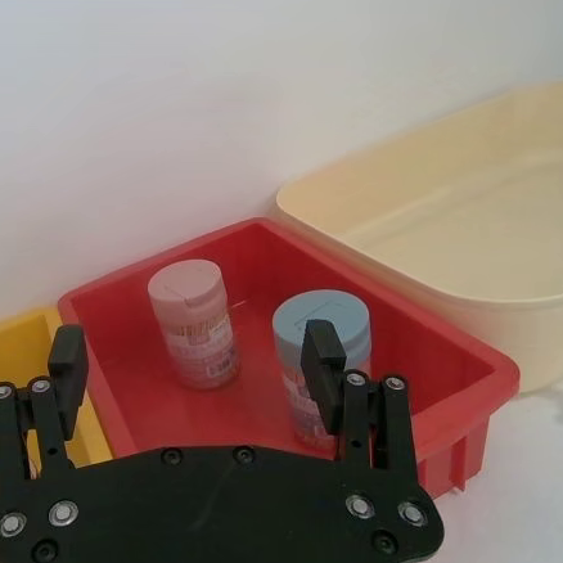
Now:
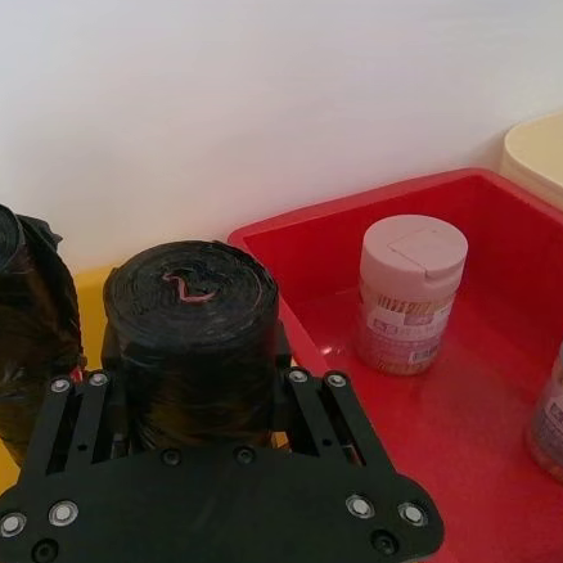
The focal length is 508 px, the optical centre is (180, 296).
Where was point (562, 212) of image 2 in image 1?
[306, 242]
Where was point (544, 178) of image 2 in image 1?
[294, 218]
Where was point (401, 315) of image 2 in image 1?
[185, 338]
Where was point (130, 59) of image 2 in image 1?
out of view
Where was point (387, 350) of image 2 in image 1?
[189, 369]
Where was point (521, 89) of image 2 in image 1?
[282, 155]
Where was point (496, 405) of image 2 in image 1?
[279, 399]
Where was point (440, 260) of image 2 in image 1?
[197, 290]
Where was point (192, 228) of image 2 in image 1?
[29, 297]
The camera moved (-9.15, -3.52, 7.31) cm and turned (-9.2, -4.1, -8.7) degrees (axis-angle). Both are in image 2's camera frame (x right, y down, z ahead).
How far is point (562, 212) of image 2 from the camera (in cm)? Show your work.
In image 1: (306, 242)
Lens distortion: too large to triangulate
Estimated depth ≈ 29.3 cm
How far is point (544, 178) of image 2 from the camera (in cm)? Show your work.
In image 1: (294, 218)
Lens distortion: too large to triangulate
Estimated depth ≈ 30.7 cm
